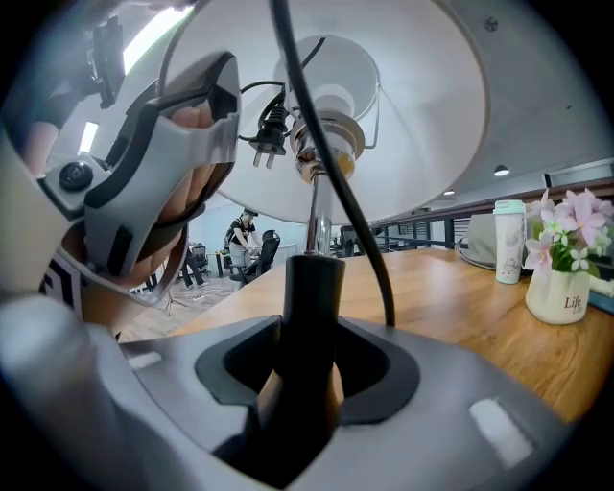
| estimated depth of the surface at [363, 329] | 8 centimeters |
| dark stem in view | yep |
